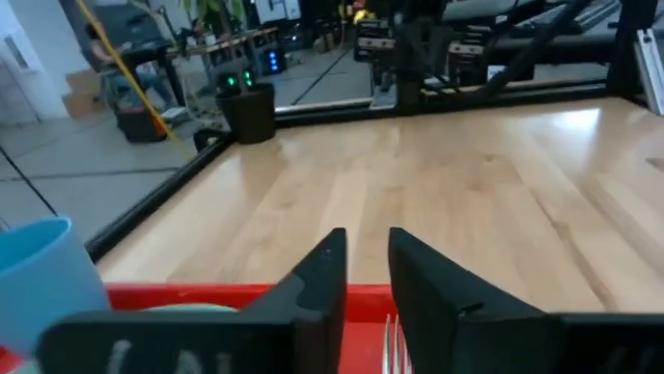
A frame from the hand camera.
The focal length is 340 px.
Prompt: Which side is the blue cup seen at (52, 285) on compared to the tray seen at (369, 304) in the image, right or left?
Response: left

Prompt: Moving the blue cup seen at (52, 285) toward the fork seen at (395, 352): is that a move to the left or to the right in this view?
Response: right

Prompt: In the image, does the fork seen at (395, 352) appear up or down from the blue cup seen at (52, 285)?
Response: down

